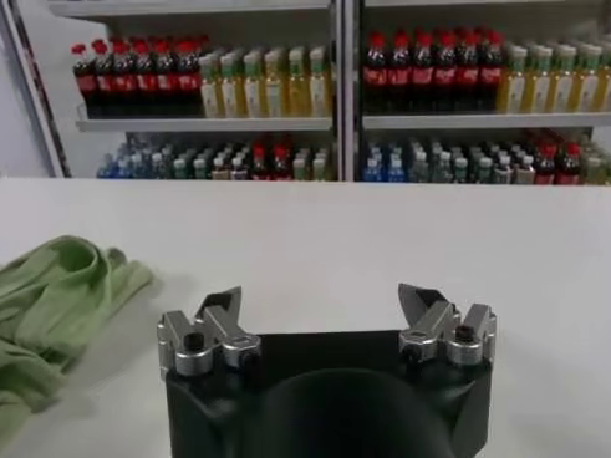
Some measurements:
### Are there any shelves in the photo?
Yes, there are shelves in the background.

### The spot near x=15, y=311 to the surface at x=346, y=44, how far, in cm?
107.6

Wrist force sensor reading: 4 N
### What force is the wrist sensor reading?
4 N

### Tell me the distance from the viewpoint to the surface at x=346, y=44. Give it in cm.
116.8

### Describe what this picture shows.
A robot gripper is held over a white surface with a crumpled green cloth on the left, and shelves of bottled drinks stand in the background.

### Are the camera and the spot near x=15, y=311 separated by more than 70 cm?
no

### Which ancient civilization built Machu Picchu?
The Inca

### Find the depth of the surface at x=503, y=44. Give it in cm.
129.2

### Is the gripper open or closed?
The gripper is open, with its two fingers spread wide apart.

